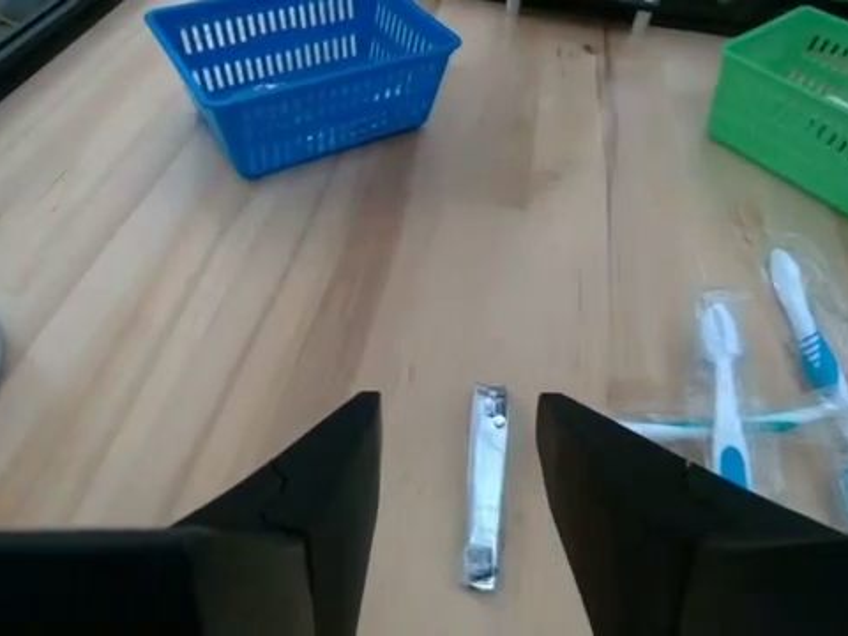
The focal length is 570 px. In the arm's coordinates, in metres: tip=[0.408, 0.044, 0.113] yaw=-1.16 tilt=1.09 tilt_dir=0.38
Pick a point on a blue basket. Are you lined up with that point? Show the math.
Blue basket: pixel (302, 46)
Going straight down, the gripper lands at: (422, 607)
Gap right in the image ≈ -0.080 m
Gap up in the image ≈ 0.338 m
Image right, in the arm's axes = (cos(yaw), sin(yaw)) = (cos(-1.16), sin(-1.16)) = (0.399, -0.917)
Image up, in the arm's axes = (-sin(yaw), cos(yaw)) = (0.917, 0.399)
Move = gap right × image right + gap up × image up = -0.080 × (0.399, -0.917) + 0.338 × (0.917, 0.399) = (0.278, 0.208) m
Goal = tip + move = (0.408, 0.044) + (0.278, 0.208) = (0.686, 0.252) m
Length of the move = √(0.278² + 0.208²) = 0.347 m
Lined up (within 0.02 m)? 0.347 ≥ 0.02, so no
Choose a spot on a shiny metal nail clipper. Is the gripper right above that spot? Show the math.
Shiny metal nail clipper: pixel (490, 396)
Going straight down, the gripper lands at: (422, 607)
Gap right in the image ≈ 0.028 m
Gap up in the image ≈ 0.078 m
Image right, in the arm's axes = (cos(yaw), sin(yaw)) = (cos(-1.16), sin(-1.16)) = (0.399, -0.917)
Image up, in the arm's axes = (-sin(yaw), cos(yaw)) = (0.917, 0.399)
Move = gap right × image right + gap up × image up = 0.028 × (0.399, -0.917) + 0.078 × (0.917, 0.399) = (0.083, 0.005) m
Goal = tip + move = (0.408, 0.044) + (0.083, 0.005) = (0.491, 0.049) m
Length of the move = √(0.083² + 0.005²) = 0.083 m
Lined up (within 0.02 m)? 0.083 ≥ 0.02, so no
